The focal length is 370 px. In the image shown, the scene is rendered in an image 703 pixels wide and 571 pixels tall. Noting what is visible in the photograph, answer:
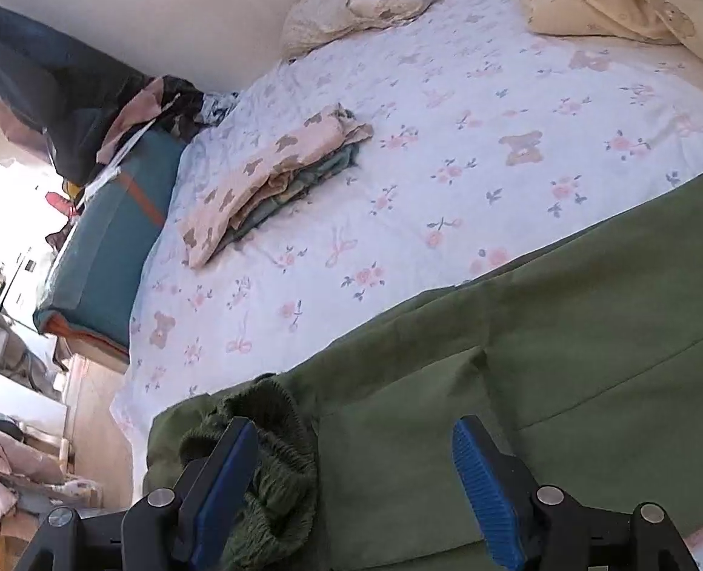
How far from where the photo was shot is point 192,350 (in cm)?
51.2

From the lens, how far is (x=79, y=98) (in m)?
0.931

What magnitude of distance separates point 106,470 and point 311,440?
173.0 cm

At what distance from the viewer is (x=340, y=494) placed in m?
0.264

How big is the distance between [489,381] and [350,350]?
0.128 m

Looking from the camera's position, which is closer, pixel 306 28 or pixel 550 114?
pixel 550 114

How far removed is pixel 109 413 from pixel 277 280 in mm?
1768

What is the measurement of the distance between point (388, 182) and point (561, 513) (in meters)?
0.434

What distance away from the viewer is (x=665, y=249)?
21.1cm

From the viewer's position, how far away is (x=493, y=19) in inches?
22.97

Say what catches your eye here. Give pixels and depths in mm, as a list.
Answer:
- bed (490, 106): 428 mm

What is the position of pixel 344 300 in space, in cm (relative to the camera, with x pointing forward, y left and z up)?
(40.3, 0.8, -1.7)

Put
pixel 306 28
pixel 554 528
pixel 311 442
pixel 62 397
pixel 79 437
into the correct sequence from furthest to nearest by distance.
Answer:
pixel 62 397 > pixel 79 437 > pixel 306 28 > pixel 311 442 > pixel 554 528

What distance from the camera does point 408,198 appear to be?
422mm

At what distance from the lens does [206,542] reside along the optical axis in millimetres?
62

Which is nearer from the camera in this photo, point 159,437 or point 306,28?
point 159,437

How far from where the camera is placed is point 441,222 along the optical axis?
1.233ft

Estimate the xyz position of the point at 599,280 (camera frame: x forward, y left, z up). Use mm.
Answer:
(236, -185, 9)
